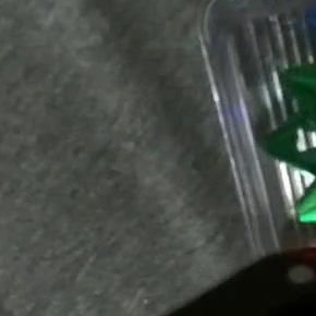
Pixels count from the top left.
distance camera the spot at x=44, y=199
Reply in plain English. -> The spot at x=44, y=199 has a depth from the camera of 8.7 inches.
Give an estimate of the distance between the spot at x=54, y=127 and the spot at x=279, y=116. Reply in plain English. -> A straight line from the spot at x=54, y=127 to the spot at x=279, y=116 would be 2.3 inches long.
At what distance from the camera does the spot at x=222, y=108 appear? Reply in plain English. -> The spot at x=222, y=108 is at a depth of 8.3 inches.
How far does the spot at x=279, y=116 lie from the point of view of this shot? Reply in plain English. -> The camera is separated from the spot at x=279, y=116 by 8.3 inches.
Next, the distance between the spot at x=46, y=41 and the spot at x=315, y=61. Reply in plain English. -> The real-world distance between the spot at x=46, y=41 and the spot at x=315, y=61 is approximately 2.7 inches.
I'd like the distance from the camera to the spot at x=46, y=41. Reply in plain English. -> The spot at x=46, y=41 appears at a camera distance of 8.1 inches.
